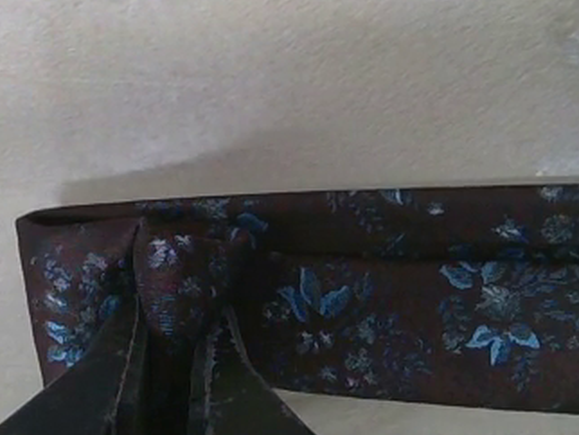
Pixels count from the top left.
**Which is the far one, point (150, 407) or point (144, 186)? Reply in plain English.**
Between point (150, 407) and point (144, 186), the one lying at greater depth is point (144, 186).

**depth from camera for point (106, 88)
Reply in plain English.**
The range from the camera to point (106, 88) is 6.1 in.

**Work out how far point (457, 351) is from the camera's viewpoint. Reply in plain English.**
The distance between the lens and point (457, 351) is 5.9 in.

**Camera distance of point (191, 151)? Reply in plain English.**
From where the picture was taken, point (191, 151) is about 6.2 in away.

